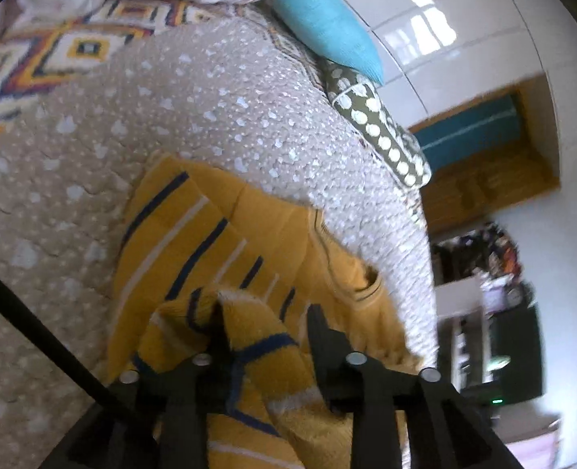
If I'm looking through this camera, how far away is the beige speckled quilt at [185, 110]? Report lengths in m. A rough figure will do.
0.20
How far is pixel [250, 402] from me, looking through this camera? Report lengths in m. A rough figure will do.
0.11
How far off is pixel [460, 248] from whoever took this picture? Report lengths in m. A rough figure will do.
1.96
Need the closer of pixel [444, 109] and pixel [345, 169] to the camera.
pixel [345, 169]
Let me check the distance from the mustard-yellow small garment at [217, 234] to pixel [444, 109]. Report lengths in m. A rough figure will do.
2.28
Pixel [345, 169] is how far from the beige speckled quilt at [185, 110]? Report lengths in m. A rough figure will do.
0.29
